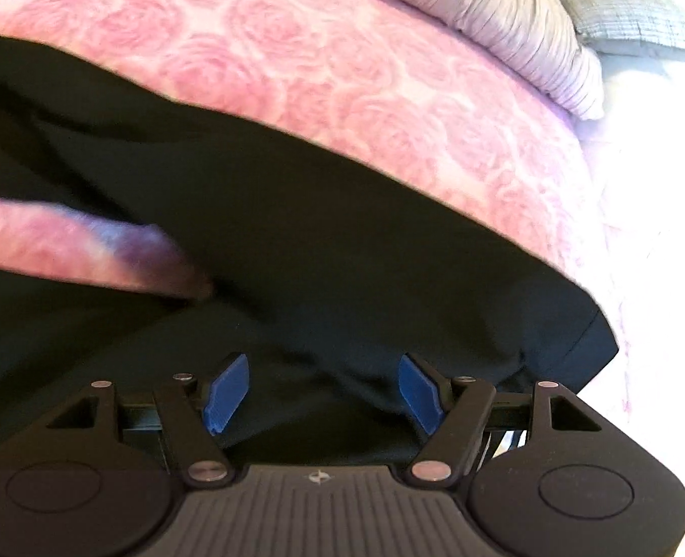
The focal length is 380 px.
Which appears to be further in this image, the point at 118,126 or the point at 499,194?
the point at 499,194

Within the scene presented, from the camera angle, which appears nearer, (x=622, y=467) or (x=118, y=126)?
(x=622, y=467)

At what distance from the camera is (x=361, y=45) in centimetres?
39.1

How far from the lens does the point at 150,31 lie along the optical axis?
0.273 m

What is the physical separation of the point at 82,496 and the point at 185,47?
14.23 inches

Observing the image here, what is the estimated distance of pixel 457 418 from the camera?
0.253 feet

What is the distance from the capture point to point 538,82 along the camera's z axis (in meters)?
0.578

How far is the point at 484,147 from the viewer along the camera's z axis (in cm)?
41.3

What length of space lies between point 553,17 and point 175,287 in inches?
29.21

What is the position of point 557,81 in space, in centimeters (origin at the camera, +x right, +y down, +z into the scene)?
(40.8, -36.8, 55.9)

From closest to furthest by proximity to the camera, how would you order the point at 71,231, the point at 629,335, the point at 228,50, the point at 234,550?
the point at 234,550 < the point at 71,231 < the point at 228,50 < the point at 629,335

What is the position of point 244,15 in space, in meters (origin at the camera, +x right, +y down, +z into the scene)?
(-0.103, -0.286, 0.331)

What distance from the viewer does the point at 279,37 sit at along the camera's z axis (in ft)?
1.110

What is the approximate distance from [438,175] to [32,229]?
0.345 meters

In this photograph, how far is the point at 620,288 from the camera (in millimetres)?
473

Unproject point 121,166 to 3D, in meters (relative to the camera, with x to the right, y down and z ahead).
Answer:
(-0.135, -0.069, 0.198)

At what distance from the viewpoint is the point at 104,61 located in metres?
0.242

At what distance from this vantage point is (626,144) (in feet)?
1.722

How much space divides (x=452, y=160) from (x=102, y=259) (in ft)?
1.098

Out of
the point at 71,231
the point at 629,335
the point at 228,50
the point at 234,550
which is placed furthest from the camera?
the point at 629,335

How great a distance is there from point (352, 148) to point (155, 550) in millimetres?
321

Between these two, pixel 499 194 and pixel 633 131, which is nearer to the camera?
pixel 499 194

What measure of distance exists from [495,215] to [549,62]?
42.6cm
